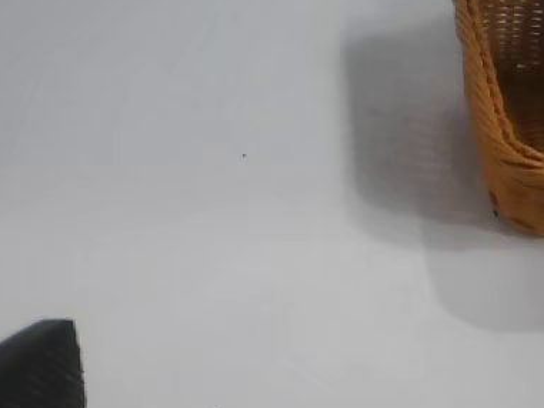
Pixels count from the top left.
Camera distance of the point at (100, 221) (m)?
About 0.462 meters

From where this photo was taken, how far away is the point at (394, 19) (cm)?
About 57.9 centimeters

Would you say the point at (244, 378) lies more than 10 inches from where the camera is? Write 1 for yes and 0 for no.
1

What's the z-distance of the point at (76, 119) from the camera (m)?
About 0.516 meters

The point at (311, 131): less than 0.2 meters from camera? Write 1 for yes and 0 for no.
0

